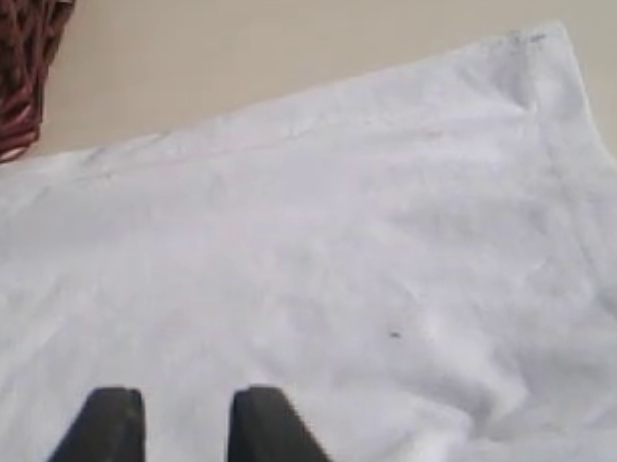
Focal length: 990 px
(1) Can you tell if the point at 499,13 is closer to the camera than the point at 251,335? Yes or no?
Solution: no
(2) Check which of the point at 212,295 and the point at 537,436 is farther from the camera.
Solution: point at 212,295
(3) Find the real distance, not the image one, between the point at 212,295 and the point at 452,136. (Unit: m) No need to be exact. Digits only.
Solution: 0.13
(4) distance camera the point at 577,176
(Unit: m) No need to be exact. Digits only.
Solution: 0.39
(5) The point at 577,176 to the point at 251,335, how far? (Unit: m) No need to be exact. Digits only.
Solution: 0.14
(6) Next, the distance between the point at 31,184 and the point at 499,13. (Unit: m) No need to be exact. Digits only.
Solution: 0.24
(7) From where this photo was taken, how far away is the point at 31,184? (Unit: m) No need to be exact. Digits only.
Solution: 0.41
